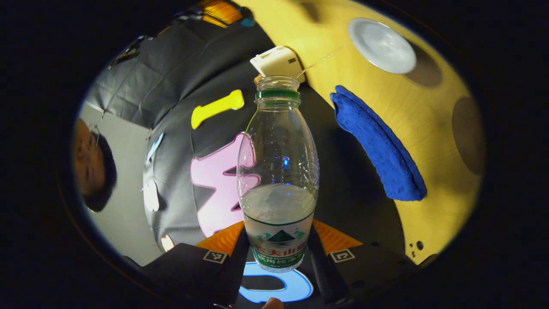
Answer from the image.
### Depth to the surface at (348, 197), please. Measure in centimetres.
31.6 cm

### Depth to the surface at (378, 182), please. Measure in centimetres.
29.1 cm

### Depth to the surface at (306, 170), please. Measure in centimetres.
8.9 cm

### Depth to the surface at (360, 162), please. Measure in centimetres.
32.6 cm

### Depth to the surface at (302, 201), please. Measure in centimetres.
8.8 cm

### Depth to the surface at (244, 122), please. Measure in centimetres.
47.3 cm

